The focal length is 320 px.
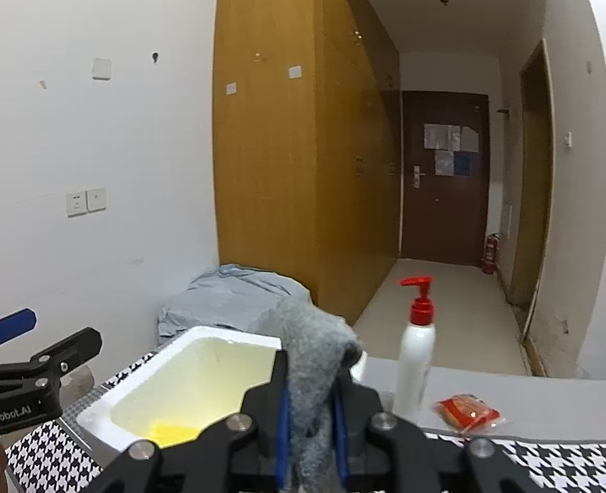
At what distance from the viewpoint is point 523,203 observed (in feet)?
7.093

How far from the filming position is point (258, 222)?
1.571 m

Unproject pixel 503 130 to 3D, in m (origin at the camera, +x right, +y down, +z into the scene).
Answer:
(2.220, -1.359, 2.943)

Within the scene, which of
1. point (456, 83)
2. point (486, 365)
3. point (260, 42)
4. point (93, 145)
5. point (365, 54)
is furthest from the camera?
point (456, 83)

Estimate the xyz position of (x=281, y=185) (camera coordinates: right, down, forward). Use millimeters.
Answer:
(-98, -281, 1472)

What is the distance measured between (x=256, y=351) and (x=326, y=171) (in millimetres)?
1306

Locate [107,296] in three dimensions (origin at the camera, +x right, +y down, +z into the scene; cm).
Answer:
(-77.0, 18.0, 109.1)

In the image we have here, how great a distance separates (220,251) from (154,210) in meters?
0.503

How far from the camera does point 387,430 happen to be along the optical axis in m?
0.066

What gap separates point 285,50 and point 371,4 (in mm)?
1507

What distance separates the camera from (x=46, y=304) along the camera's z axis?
2.750 feet

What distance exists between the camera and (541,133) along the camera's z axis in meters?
1.913

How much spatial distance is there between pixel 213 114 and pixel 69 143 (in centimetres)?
81.9

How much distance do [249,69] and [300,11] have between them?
0.382m

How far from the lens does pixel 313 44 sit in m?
1.251

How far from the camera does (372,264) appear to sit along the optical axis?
8.345ft

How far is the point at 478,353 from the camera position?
1.717 metres

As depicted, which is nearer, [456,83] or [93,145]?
[93,145]

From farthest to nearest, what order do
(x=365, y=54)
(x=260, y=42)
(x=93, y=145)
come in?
(x=365, y=54)
(x=260, y=42)
(x=93, y=145)

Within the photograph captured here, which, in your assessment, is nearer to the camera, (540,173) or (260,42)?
(260,42)

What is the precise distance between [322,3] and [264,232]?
1.225 m

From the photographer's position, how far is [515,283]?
2.309 m

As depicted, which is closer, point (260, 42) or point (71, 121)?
point (71, 121)
